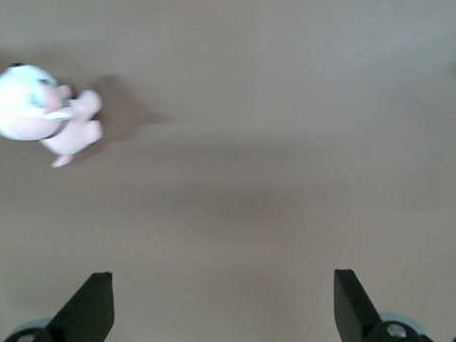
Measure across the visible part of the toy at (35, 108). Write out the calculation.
Physical size: about 10.5 cm
Opposite edges: (18, 139), (53, 77)
Size in pixels = sqrt((53 - 18)^2 + (139 - 77)^2) = 71 px
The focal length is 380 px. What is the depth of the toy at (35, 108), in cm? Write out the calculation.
Distance from the camera = focal length * physical size / size in pixels = 380 * 10.5 / 71 = 56.2 cm
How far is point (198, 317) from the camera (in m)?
0.704
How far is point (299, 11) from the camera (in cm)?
59.1
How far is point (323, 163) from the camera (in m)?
0.619
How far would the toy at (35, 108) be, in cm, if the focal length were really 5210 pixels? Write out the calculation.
Distance from the camera = focal length * physical size / size in pixels = 5210 * 10.5 / 71 = 770.5 cm
